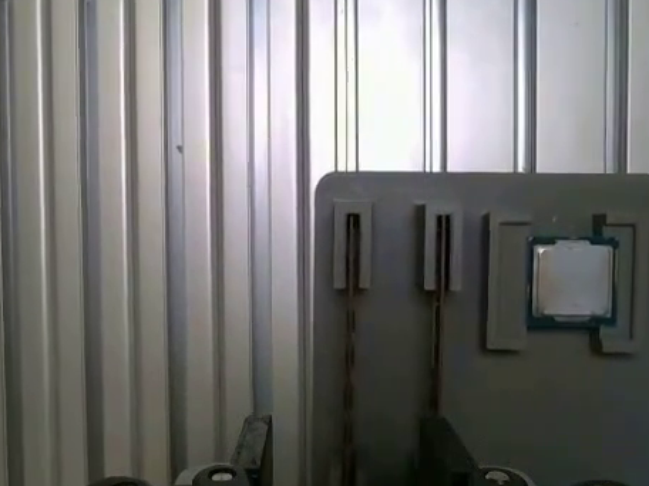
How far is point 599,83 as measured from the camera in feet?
0.81

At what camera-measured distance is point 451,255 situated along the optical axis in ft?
0.74

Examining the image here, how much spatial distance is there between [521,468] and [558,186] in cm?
12.3

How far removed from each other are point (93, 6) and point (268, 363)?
18.4 centimetres

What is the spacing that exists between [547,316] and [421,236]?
60 mm

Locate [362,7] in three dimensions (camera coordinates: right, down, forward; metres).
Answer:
(0.017, -0.104, 0.251)

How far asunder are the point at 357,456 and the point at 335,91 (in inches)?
6.41

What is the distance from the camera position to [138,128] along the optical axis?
0.833 feet

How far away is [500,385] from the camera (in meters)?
0.24

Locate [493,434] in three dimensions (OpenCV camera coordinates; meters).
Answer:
(0.073, 0.083, 0.244)

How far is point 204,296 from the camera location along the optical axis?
0.25 meters

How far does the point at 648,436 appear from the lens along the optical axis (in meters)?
0.24

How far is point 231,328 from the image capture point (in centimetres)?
25.2

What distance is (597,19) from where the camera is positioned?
0.810 ft
